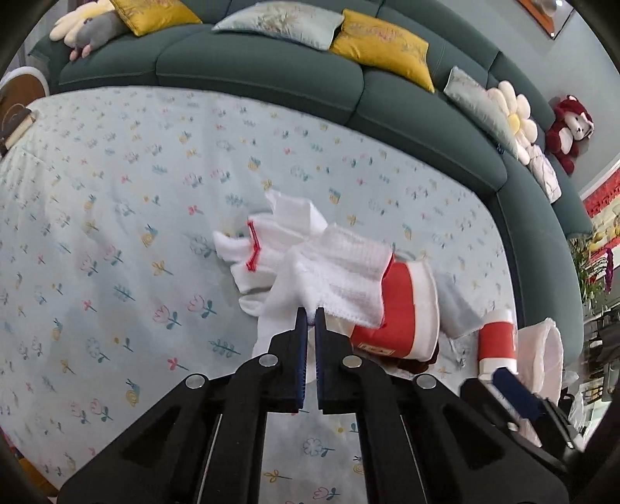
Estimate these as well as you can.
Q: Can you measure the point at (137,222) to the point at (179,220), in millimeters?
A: 44 millimeters
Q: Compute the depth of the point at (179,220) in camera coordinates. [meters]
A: 0.192 meters
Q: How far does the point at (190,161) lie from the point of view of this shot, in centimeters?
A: 22.2 centimeters
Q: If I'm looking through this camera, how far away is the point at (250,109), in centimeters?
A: 29.1 centimeters
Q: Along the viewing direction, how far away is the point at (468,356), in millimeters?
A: 217 millimeters
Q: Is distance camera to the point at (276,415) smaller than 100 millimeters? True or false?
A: False
